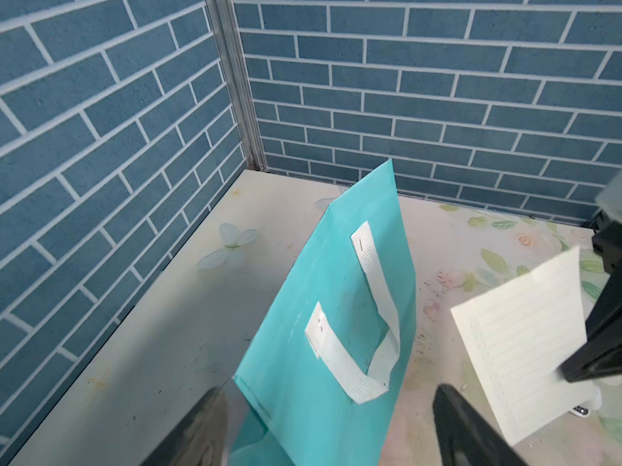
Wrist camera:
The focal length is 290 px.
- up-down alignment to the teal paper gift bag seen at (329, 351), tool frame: Down: 8.4 cm
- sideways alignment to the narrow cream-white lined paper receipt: Right: 10.8 cm
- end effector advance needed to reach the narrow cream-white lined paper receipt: 6.2 cm
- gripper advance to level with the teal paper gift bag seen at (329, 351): 8.8 cm
